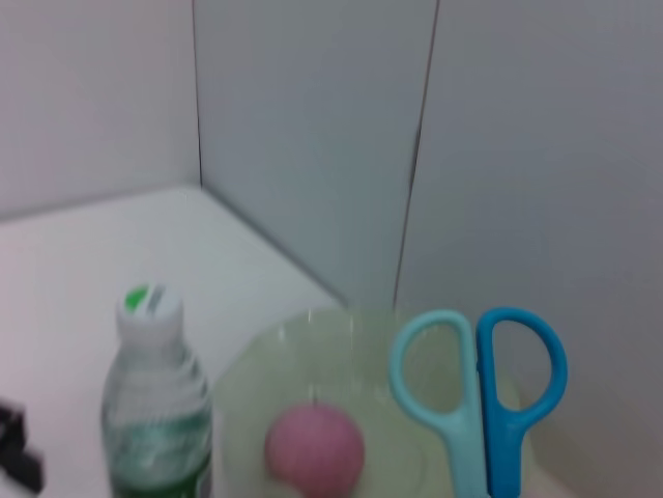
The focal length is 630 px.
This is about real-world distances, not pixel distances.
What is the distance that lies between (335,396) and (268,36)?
35.5 cm

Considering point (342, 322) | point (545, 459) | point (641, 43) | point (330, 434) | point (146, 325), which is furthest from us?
point (342, 322)

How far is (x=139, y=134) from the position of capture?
2.526ft

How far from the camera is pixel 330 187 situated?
0.605m

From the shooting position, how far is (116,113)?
0.741m

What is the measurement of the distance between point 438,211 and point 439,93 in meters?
0.090

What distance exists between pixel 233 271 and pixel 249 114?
0.573 feet

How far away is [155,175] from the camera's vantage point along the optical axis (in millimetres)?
809

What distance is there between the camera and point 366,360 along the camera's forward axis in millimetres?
524

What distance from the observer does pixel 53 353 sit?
0.542 metres

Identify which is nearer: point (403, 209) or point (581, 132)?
point (581, 132)

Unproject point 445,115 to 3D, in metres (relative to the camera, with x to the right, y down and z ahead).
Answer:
(0.079, -0.099, 0.464)

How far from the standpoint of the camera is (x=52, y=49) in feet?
2.191

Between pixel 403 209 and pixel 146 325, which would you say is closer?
pixel 146 325

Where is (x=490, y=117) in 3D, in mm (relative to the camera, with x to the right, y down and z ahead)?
(104, -91, 432)

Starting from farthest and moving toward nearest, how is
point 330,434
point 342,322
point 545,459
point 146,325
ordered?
point 342,322 → point 545,459 → point 330,434 → point 146,325

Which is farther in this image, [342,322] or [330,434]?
[342,322]

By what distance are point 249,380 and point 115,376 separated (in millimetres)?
146

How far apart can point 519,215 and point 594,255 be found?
5.9cm

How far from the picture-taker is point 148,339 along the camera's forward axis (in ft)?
1.009

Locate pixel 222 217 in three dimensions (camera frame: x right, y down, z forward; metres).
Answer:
(-0.143, -0.041, 0.772)

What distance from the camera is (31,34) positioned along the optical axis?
0.650m

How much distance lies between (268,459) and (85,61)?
50.0 cm
